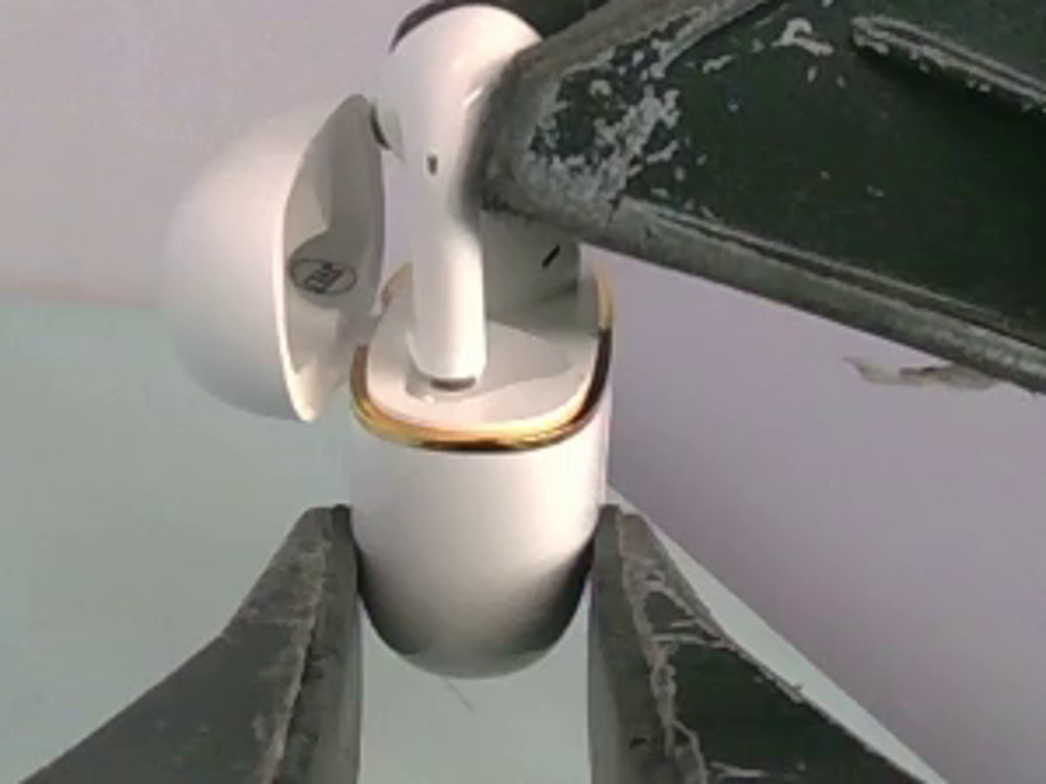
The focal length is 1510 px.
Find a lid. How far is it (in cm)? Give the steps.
Pixel: (271, 243)
Endpoints: (259, 411), (286, 114)
Size in pixels = √((286 − 259)² + (411 − 114)²) = 298 px
Physical size ≈ 2.6 cm
Depth = focal length × physical size ÷ size in pixels = 1510 × 2.6 ÷ 298 = 13.2 cm
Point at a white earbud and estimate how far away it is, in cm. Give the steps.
Pixel: (467, 348)
Endpoints: (334, 114), (485, 672)
Size in pixels = √((485 − 334)² + (672 − 114)²) = 578 px
Physical size ≈ 5.1 cm
Depth = focal length × physical size ÷ size in pixels = 1510 × 5.1 ÷ 578 = 13.3 cm
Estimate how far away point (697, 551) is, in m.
0.89
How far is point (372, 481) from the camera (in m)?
0.13
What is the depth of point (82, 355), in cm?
74.6
